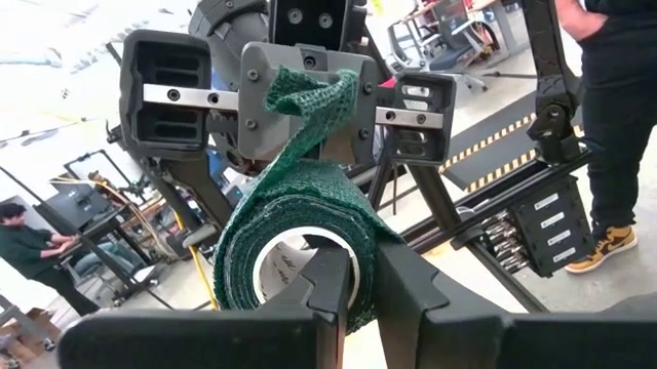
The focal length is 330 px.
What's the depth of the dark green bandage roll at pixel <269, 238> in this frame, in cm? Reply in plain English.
The picture puts the dark green bandage roll at pixel <269, 238> at a depth of 10 centimetres.
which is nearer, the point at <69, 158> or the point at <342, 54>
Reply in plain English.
From the camera's viewpoint, the closer of the point at <69, 158> and the point at <342, 54> is the point at <342, 54>.
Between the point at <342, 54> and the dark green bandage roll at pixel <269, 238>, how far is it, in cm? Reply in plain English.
From the dark green bandage roll at pixel <269, 238> to the point at <342, 54> it is 13 centimetres.
